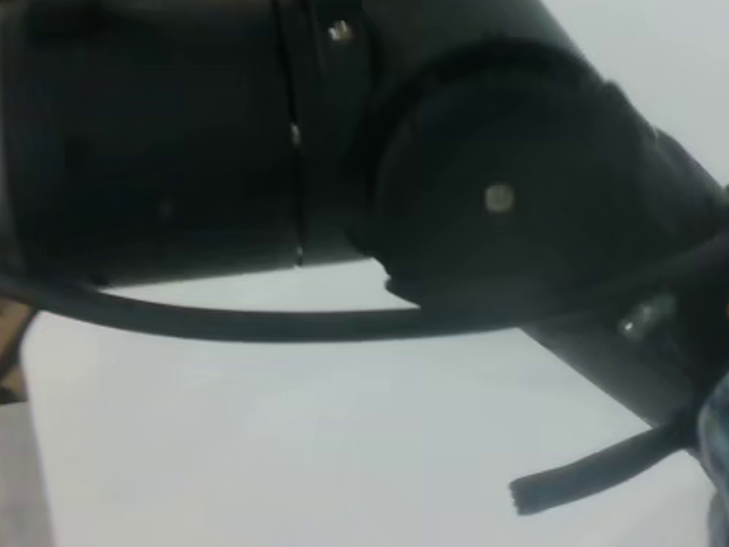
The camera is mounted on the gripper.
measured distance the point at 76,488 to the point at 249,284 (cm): 18
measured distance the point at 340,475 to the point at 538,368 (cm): 12
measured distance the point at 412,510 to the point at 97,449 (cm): 30
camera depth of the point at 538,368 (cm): 54
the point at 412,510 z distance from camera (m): 0.54
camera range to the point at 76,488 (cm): 75
